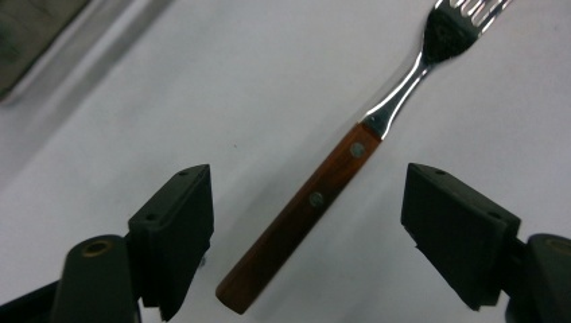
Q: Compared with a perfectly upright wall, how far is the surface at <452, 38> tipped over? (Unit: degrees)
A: 86 degrees.
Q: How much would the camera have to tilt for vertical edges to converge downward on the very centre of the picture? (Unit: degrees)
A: 2 degrees.
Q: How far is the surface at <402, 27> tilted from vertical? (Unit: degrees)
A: 90 degrees.
